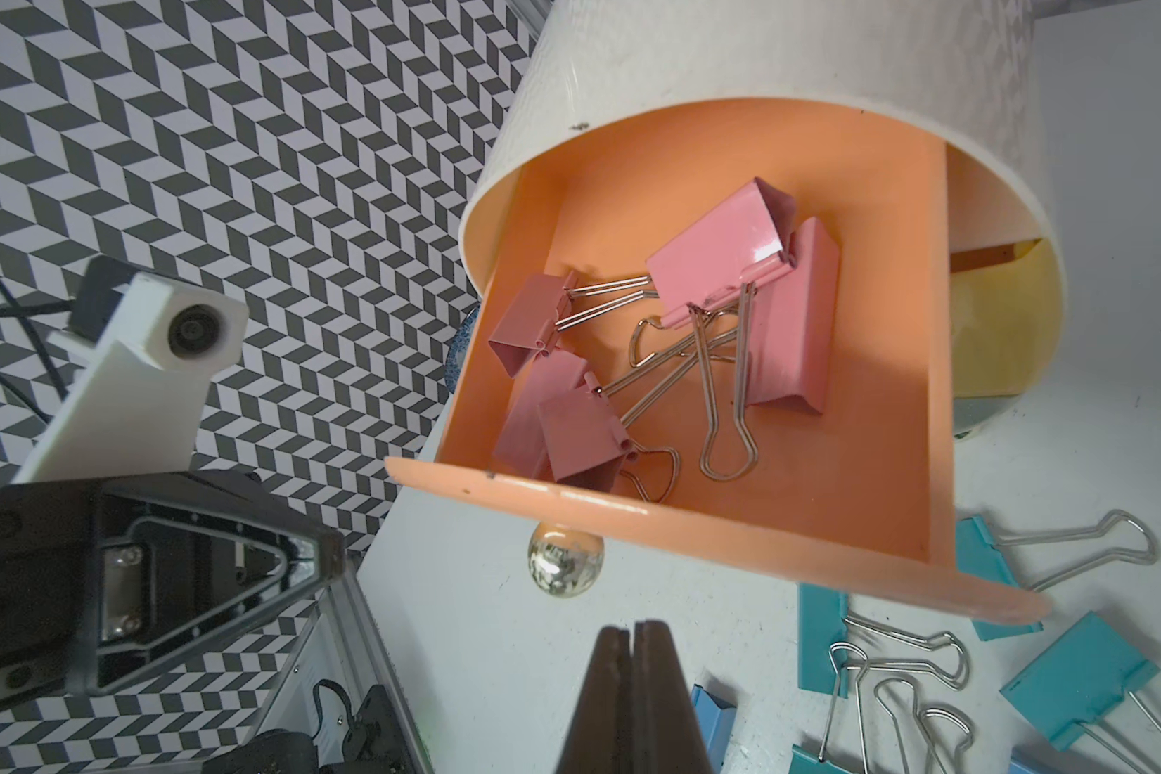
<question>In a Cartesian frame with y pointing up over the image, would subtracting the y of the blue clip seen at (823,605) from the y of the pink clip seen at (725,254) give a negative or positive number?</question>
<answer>Positive</answer>
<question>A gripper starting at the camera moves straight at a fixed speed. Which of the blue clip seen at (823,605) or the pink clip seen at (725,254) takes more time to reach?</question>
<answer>The blue clip</answer>
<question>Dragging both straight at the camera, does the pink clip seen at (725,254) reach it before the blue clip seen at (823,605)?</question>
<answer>Yes</answer>
